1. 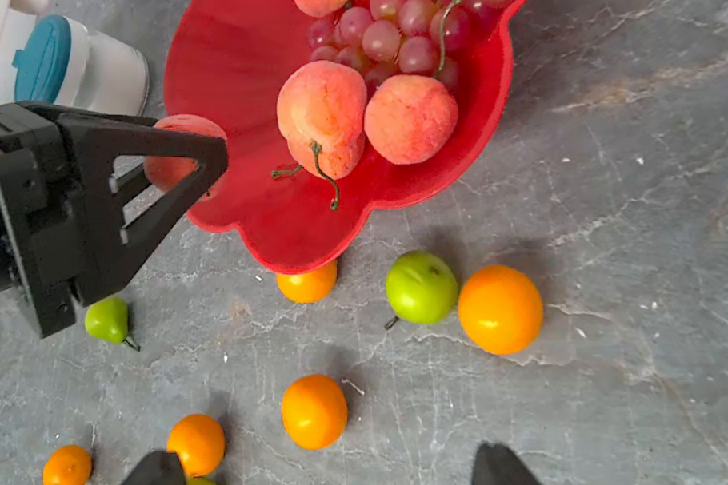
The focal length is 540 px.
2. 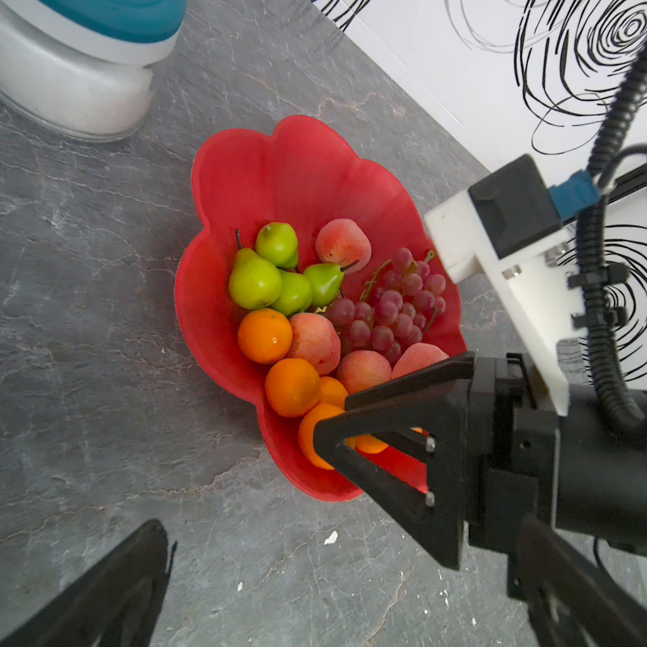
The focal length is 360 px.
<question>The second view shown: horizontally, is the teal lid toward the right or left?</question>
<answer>left</answer>
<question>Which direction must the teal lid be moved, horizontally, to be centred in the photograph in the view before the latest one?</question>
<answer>right</answer>
